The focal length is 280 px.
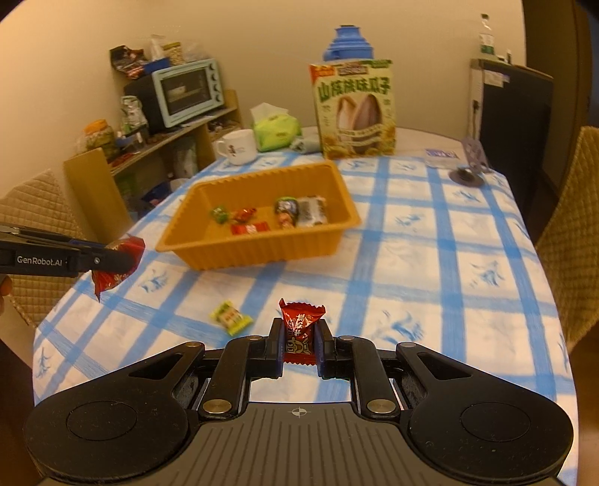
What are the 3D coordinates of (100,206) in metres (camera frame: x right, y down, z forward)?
(-0.826, -0.215, 0.939)

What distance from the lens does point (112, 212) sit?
0.927m

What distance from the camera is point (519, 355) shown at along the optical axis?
0.735 feet

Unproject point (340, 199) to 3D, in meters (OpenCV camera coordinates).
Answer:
(0.061, -0.086, 0.400)

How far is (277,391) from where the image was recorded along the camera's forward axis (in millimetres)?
250

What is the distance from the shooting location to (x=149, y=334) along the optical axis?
318 millimetres

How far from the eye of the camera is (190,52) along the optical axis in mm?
1082

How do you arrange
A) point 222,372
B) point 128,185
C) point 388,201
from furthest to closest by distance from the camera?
point 128,185 > point 388,201 > point 222,372

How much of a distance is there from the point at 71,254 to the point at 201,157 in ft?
4.390

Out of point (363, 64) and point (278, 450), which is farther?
point (363, 64)

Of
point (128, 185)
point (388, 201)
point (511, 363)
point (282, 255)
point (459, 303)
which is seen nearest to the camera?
point (511, 363)

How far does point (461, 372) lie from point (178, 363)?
0.083m

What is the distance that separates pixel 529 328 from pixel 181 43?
167.3cm

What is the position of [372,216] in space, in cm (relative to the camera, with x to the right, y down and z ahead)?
(12.3, -7.0, 45.4)

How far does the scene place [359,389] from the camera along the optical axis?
0.064 m

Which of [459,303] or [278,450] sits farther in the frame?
[459,303]

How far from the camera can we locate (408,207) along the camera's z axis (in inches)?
18.22

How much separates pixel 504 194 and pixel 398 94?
2.847 ft

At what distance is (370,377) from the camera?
69 millimetres

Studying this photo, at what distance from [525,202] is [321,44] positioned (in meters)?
1.140

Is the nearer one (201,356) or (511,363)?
(201,356)

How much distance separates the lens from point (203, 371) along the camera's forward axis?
0.081 meters

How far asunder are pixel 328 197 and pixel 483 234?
0.896ft
